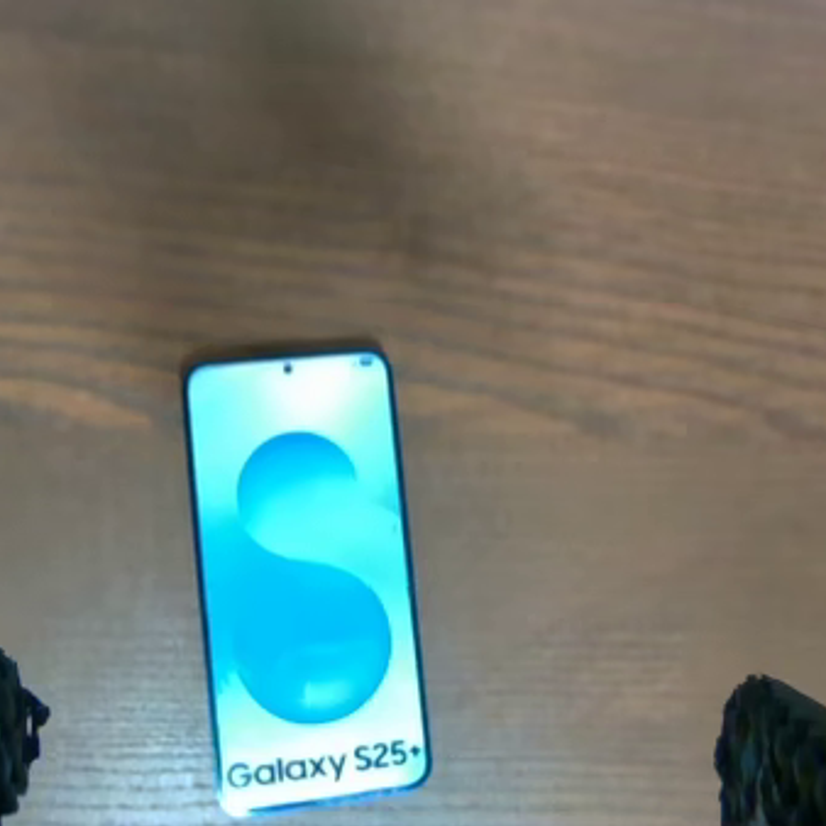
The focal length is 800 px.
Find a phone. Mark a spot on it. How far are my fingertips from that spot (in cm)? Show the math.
Where the fingertips would meet: at (367, 722), depth ≈ 9.5 cm
Phone: at (289, 406), depth ≈ 28.4 cm
Ahead = object depth - fingertip depth = 28.4 - 9.5 = 18.9 cm
Right of the fingertips ≈ -3.0 cm
Down from the fingertips ≈ -4.6 cm
Total distance = √(ahead² + right² + down²) = √(18.9² + (-3.0)² + (-4.6)²) = 19.7 cm
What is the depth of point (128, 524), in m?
0.281
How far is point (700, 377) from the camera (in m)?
0.319
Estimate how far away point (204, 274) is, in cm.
29.2
